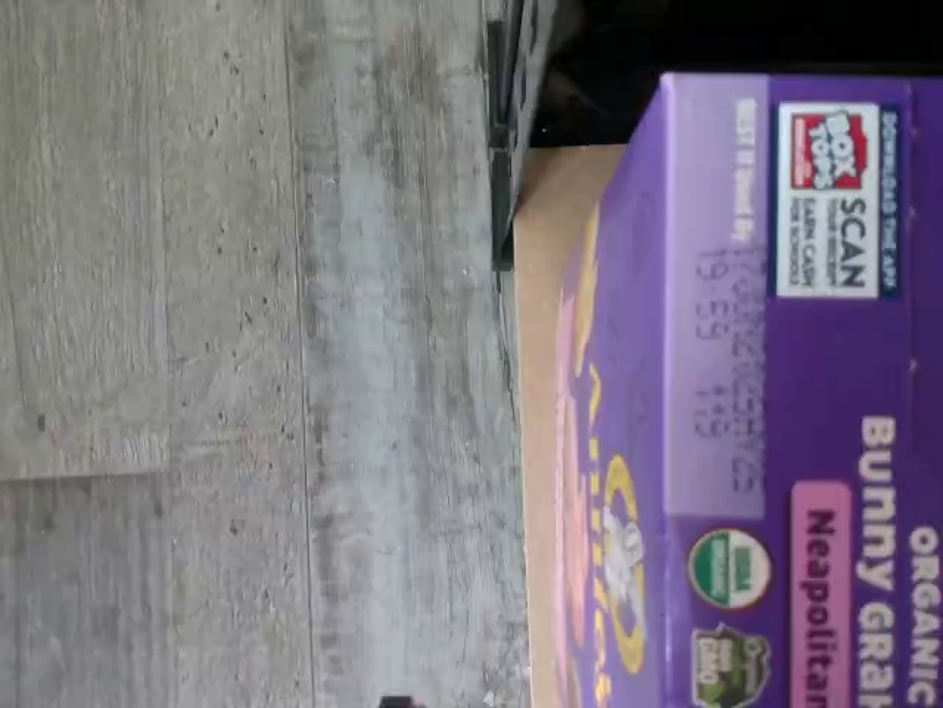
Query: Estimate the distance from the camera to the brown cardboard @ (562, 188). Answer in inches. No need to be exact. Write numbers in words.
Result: twelve inches
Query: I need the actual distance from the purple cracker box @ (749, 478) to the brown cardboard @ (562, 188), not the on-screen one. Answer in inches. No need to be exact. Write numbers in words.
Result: nine inches
